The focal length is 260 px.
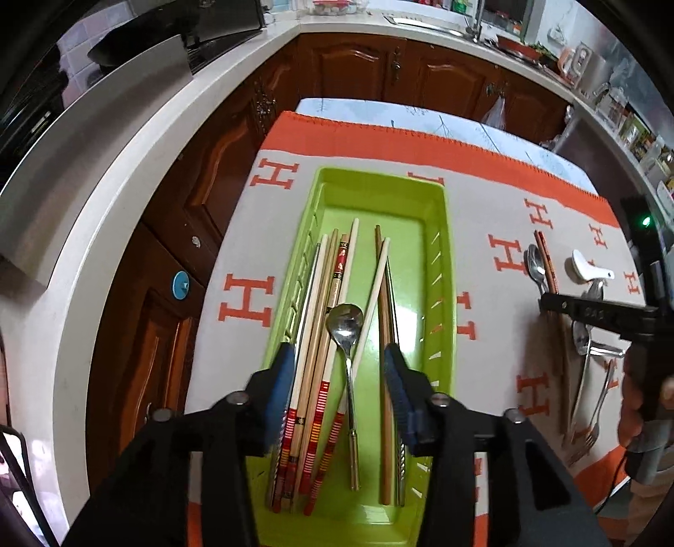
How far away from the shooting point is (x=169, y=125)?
19.1 centimetres

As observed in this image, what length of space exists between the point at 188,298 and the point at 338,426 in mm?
265

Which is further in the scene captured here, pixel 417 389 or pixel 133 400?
pixel 133 400

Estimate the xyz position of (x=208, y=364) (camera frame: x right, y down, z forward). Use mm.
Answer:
(-104, 65, 187)

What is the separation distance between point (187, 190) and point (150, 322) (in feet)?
0.58

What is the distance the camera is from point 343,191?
237 millimetres

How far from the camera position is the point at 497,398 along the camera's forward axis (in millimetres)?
178

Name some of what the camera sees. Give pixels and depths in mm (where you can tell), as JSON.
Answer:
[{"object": "small metal spoon", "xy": [348, 335], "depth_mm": 187}, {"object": "green tray", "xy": [438, 235], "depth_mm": 209}, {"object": "chopsticks", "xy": [320, 320], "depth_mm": 201}, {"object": "orange-and-beige cloth", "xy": [249, 261], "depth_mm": 227}, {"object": "white ceramic spoon", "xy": [587, 270]}]

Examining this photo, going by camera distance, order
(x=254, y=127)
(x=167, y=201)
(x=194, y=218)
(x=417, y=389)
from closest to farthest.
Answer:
(x=417, y=389)
(x=167, y=201)
(x=194, y=218)
(x=254, y=127)

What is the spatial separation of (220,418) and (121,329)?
21.6 centimetres

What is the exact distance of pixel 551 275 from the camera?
0.22 m

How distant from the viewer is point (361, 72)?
0.68 metres

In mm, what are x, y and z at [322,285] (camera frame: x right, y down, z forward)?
(-11, 1, 213)

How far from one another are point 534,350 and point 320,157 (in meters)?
0.32

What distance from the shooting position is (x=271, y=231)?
0.24 metres

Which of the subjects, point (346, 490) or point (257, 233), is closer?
point (346, 490)

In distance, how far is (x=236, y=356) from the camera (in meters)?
0.19

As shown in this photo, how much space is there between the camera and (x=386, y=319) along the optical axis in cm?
20.2
